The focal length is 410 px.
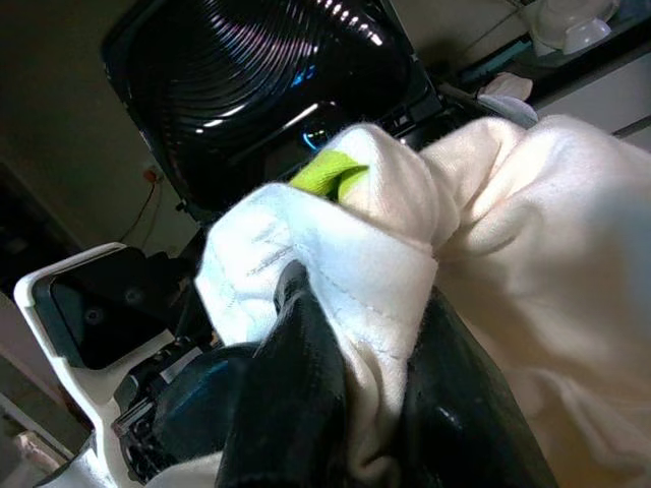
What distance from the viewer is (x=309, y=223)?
0.072 m

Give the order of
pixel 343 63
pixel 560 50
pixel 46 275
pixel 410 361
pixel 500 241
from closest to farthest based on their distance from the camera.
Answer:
pixel 410 361, pixel 500 241, pixel 46 275, pixel 343 63, pixel 560 50

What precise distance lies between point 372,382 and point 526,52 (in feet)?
4.351

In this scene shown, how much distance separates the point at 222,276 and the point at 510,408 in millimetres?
83

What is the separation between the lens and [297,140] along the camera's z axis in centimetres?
74.0

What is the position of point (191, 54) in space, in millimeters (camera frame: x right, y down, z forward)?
(-234, -332, 726)

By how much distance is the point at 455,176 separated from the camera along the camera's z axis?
0.307 feet

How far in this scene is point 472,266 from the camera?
10.0 centimetres

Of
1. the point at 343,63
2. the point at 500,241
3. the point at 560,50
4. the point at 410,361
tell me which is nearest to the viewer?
the point at 410,361

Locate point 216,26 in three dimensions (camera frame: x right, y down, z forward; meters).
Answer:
(-0.184, -0.368, 0.701)

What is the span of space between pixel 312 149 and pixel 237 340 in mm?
653

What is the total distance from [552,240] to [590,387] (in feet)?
0.115

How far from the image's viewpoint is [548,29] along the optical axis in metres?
0.984

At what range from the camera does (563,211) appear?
0.305 feet

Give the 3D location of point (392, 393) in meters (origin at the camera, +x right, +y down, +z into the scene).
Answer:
(0.010, 0.023, 0.062)

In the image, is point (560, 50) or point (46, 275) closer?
point (46, 275)

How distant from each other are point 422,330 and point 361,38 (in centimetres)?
66.8

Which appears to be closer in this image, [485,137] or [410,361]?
[410,361]

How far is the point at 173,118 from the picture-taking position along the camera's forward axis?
775 millimetres

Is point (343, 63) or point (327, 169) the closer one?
point (327, 169)

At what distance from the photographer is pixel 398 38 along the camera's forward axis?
636 millimetres

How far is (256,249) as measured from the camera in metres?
0.102

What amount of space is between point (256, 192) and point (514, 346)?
7.5cm
